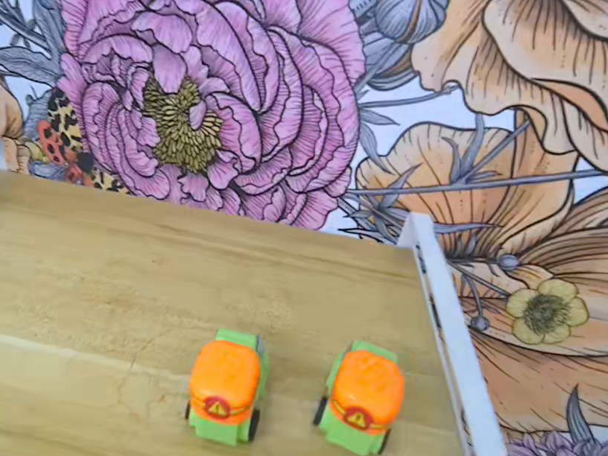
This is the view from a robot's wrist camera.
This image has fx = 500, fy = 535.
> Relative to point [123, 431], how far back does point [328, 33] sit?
0.261 meters
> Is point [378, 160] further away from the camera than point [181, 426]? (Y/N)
Y
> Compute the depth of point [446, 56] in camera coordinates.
0.436 meters
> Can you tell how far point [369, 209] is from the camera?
0.505 meters
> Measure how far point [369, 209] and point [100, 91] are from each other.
0.310 meters
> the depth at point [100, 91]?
0.538 meters
